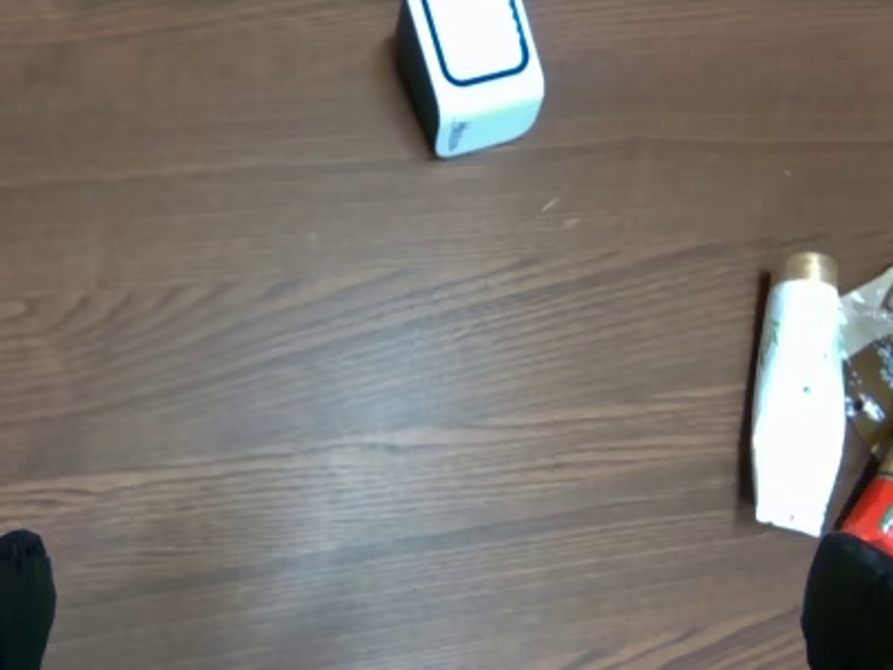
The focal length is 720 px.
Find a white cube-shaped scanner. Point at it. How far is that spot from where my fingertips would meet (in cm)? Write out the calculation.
Where the fingertips would meet: at (409, 572), depth ≈ 9.5 cm
White cube-shaped scanner: at (469, 63), depth ≈ 52.7 cm
Ahead = object depth - fingertip depth = 52.7 - 9.5 = 43.2 cm
Right of the fingertips ≈ 4.0 cm
Down from the fingertips ≈ -22.1 cm
Total distance = √(ahead² + right² + down²) = √(43.2² + 4.0² + (-22.1)²) = 48.7 cm
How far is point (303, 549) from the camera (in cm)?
47.1
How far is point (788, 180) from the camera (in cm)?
63.5
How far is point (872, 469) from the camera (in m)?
0.560
